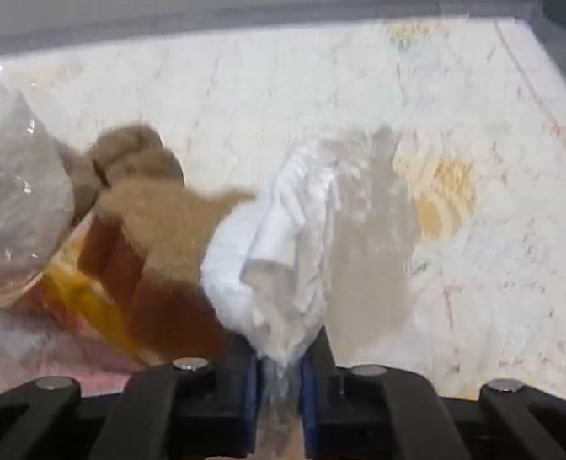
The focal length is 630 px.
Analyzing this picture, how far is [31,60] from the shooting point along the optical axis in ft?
1.800

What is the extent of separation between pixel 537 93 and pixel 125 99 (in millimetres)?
306

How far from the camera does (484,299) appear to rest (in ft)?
0.927

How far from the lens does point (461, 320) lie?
0.275 meters

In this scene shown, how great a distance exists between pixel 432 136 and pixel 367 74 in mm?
95

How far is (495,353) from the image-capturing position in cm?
25.9

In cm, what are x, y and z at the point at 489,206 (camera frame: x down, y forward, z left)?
(-1.2, 33.0, -11.2)

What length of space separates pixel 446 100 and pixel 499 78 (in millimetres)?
54

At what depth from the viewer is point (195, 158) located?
0.392 meters

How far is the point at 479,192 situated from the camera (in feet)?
1.118

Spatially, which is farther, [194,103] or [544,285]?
[194,103]

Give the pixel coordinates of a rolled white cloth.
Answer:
(284,245)

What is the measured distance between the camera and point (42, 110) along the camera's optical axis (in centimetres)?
46.6

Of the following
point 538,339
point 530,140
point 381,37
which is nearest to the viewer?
point 538,339

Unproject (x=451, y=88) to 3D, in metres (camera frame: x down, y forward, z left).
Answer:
(-0.100, 0.431, -0.120)

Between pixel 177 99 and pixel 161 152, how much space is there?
12.6cm

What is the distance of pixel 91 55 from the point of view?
539 mm

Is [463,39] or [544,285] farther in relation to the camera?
[463,39]
